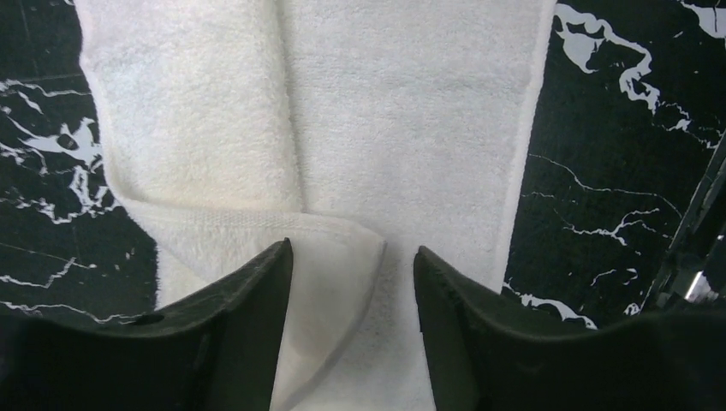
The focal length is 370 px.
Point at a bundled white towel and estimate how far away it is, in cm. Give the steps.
Pixel: (389, 154)
Edges: (124, 205), (515, 205)
Span in pixels = 515 − 124 = 391 px
Actual span ≈ 16.9 cm
Distance from the camera = focal length × actual span / span in pixels = 370 × 16.9 / 391 = 16.0 cm
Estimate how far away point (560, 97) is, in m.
0.17
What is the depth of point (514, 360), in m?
0.05
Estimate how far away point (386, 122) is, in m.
0.17
